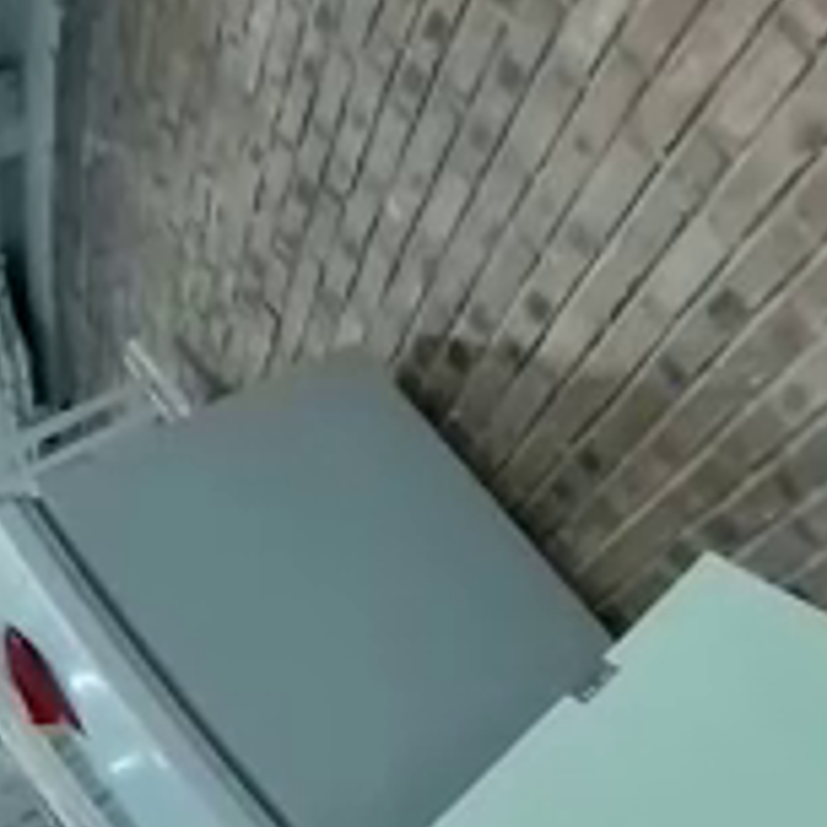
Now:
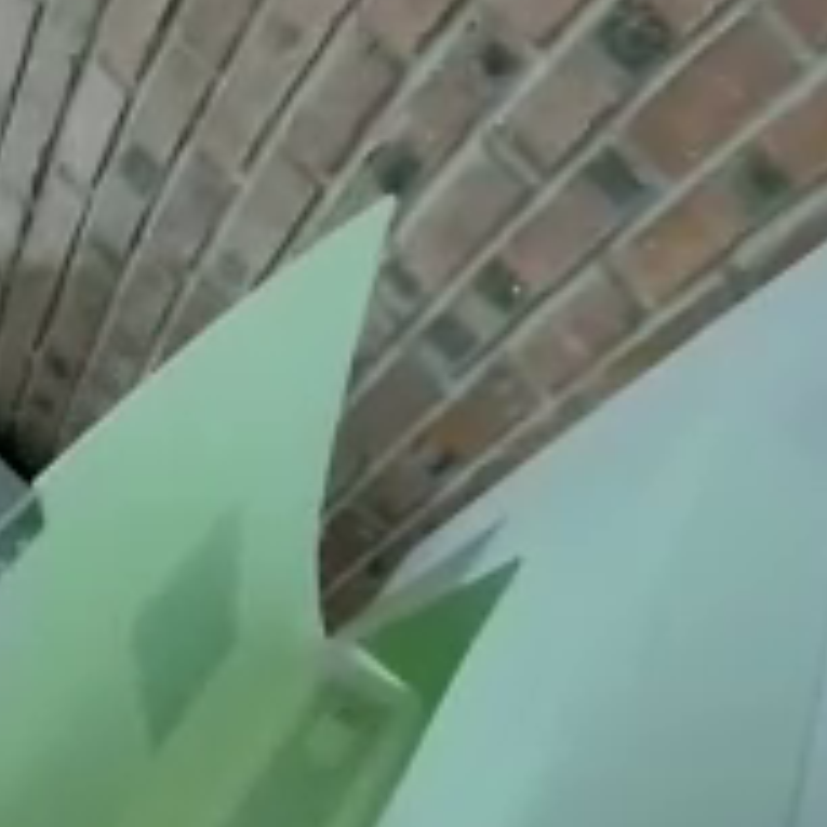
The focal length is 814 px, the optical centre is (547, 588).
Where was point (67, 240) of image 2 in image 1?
[636, 358]
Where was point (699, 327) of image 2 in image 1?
out of view
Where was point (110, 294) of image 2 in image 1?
[666, 407]
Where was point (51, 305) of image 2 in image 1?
[600, 408]
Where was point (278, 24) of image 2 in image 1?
out of view
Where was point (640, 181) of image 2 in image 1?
out of view
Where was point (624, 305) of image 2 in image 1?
out of view
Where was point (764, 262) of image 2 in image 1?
out of view
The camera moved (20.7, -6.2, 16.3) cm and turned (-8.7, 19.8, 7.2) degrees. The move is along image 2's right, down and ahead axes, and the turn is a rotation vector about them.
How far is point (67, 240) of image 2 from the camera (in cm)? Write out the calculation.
Same point in image 1: (636, 358)
Lens distortion: too large to triangulate
Estimated depth ≈ 67.6 cm
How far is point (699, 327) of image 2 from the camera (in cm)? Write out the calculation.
Same point in image 1: out of view, so can't triangulate
Estimated depth ≈ 54.9 cm
